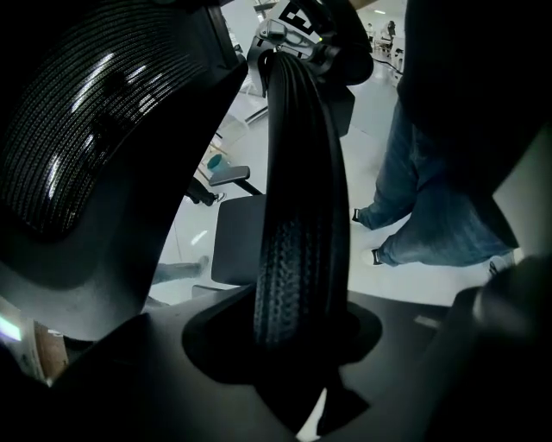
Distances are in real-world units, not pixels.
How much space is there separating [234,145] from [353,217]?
1.99 meters

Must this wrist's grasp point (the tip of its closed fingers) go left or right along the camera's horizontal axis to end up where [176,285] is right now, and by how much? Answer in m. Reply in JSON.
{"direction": "left", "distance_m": 1.253}

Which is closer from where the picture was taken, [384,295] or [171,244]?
[384,295]

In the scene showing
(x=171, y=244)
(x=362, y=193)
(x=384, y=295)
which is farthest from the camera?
(x=171, y=244)

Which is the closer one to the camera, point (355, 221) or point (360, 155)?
point (355, 221)

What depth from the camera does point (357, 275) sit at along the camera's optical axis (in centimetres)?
87.3

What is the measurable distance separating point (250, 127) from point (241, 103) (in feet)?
2.65

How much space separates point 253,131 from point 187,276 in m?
2.17

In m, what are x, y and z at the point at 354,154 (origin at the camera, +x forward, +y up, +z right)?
(1.199, 0.703, 0.831)

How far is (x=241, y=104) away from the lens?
200.2 cm

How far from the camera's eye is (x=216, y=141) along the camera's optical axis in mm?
2079

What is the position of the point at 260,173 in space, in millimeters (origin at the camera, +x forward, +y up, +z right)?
(1459, 538, -205)

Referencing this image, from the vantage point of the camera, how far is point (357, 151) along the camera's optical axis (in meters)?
1.20

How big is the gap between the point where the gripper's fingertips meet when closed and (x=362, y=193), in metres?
1.25

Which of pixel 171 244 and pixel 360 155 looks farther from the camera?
pixel 171 244

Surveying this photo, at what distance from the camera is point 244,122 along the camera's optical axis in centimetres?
183.1

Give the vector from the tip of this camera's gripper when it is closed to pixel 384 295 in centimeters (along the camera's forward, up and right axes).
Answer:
(64.3, -52.9, 81.2)

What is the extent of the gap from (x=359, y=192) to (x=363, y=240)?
17.62 inches

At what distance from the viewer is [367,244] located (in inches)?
36.01

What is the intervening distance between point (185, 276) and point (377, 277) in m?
1.62

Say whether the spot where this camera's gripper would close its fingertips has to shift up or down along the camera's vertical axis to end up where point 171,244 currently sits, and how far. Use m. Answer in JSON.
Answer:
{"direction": "down", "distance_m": 0.308}

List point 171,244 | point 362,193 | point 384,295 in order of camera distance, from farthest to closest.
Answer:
point 171,244
point 362,193
point 384,295

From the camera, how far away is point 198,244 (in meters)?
1.38

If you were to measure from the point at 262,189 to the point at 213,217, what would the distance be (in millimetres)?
664

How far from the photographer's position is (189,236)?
4.890 ft

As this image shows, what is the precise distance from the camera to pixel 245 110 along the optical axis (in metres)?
1.85

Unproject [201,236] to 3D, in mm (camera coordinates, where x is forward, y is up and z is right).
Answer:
(1407, -189, -902)
